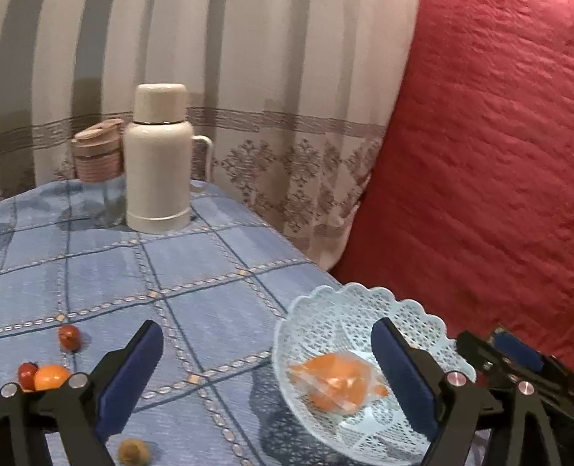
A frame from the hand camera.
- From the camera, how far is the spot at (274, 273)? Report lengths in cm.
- 39.6 centimeters
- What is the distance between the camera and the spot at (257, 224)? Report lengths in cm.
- 52.9 centimeters
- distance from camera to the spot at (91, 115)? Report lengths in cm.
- 46.4 centimeters
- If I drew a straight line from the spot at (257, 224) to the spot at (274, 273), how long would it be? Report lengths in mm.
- 157 millimeters
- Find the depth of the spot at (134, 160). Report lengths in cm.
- 37.6 centimeters
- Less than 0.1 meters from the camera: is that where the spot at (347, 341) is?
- Nope
